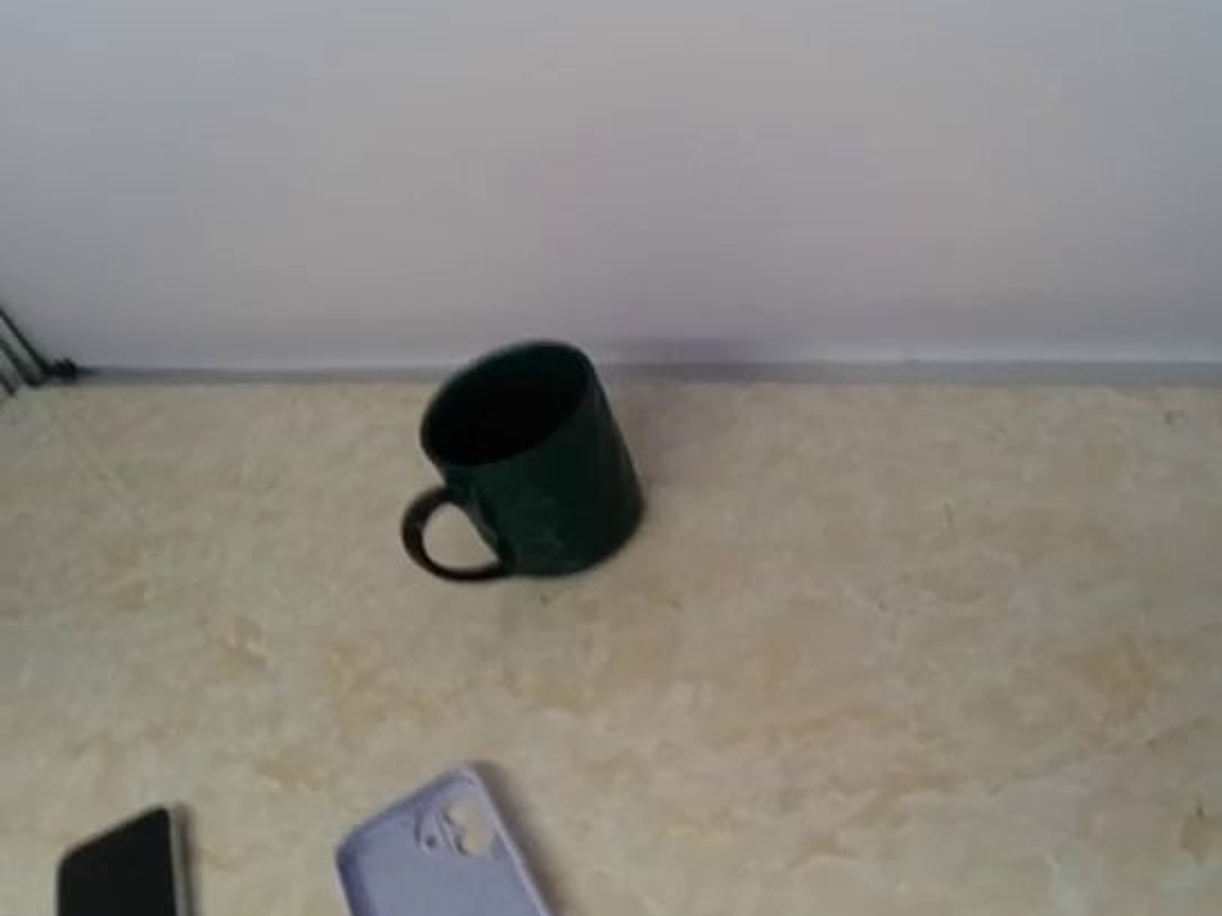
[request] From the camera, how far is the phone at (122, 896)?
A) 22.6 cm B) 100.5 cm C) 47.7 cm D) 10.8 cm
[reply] C) 47.7 cm
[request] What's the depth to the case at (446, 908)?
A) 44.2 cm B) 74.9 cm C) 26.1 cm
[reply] A) 44.2 cm
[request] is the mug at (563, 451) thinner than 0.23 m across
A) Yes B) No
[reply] A) Yes
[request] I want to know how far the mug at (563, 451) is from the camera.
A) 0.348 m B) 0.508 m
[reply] B) 0.508 m
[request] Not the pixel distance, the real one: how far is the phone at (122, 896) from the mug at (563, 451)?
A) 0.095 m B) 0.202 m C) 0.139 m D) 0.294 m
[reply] D) 0.294 m
